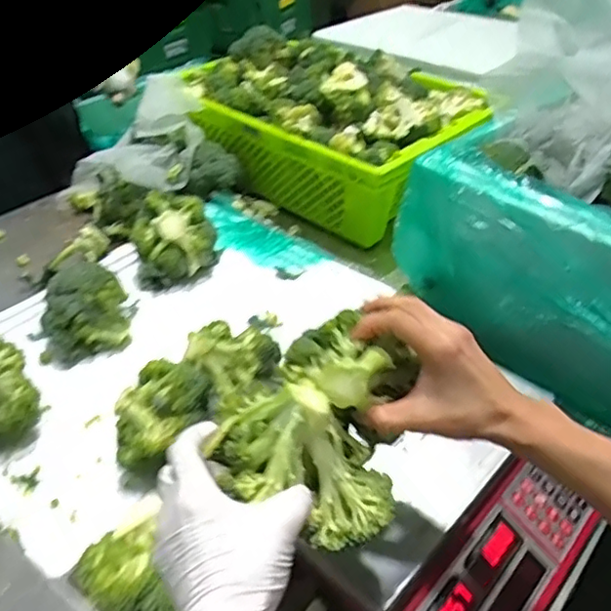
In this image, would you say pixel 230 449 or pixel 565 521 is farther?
pixel 565 521

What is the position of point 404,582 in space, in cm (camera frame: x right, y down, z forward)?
(7.8, 21.9, 47.2)

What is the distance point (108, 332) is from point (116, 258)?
162 millimetres

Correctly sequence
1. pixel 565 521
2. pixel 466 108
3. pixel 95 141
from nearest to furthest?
pixel 565 521 < pixel 466 108 < pixel 95 141

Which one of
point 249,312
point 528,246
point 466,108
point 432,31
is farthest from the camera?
point 432,31

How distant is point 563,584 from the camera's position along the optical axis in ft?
1.787

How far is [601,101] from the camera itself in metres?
0.748

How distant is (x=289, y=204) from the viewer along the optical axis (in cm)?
108.0

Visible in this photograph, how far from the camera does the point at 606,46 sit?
2.573ft

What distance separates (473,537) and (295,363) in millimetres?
230

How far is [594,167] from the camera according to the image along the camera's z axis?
28.06 inches

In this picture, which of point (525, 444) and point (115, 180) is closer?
point (525, 444)

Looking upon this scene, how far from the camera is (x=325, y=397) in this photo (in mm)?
405

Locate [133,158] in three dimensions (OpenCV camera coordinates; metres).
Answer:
(-0.293, -0.250, 1.015)

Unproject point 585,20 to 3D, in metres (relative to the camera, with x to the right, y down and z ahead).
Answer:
(0.381, -0.389, 0.813)

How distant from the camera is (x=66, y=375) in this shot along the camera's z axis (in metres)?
0.761

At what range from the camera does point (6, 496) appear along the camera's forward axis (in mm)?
621

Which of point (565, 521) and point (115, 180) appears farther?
point (115, 180)

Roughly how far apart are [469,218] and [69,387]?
1.749ft

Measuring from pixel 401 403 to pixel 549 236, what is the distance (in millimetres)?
334

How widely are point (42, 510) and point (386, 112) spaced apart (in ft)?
2.550

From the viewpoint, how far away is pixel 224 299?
0.875 m

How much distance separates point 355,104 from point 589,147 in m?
0.381
